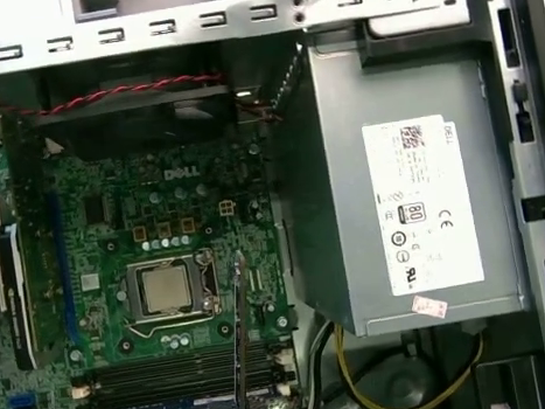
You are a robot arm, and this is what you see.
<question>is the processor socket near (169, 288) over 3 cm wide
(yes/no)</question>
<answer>yes</answer>
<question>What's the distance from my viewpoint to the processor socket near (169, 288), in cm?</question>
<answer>approximately 34.2 cm</answer>
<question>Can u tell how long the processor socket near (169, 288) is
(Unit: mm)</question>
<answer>approximately 66 mm</answer>
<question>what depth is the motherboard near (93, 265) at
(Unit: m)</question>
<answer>approximately 0.349 m</answer>
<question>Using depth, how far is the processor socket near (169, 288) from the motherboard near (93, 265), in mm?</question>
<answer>approximately 60 mm</answer>
